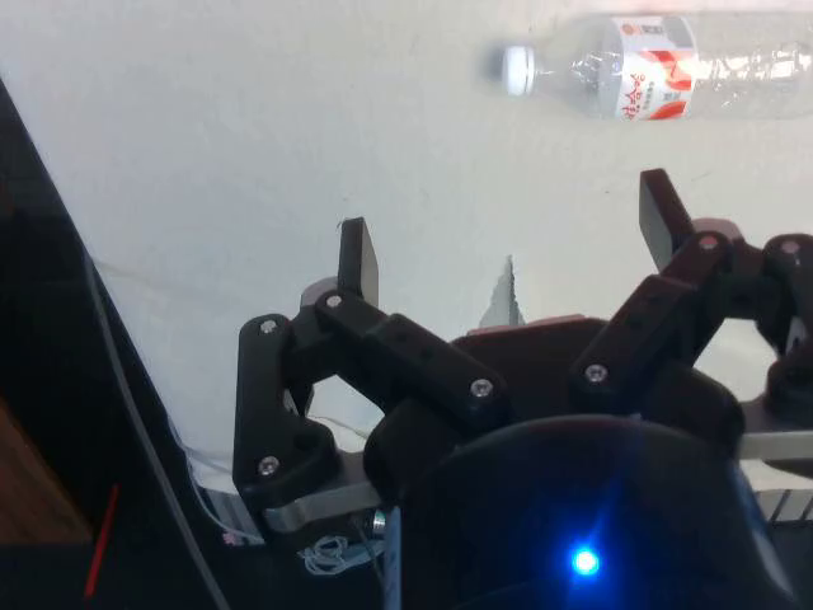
1. Would a ruler show the white cap seen at column 517, row 57 as wider than 1 centimetre? Reply YES or NO.
YES
2. Estimate the physical length of the white cap seen at column 517, row 57 from the picture. Tell me briefly.
About 3.1 centimetres.
3. What's the distance to the bottle seen at column 715, row 64 from the camera position? Tell me briefly.
Roughly 50.2 centimetres.
4. What's the distance to the white cap seen at column 517, row 57 from the camera position? Tell me briefly.
Estimated at 51.8 centimetres.
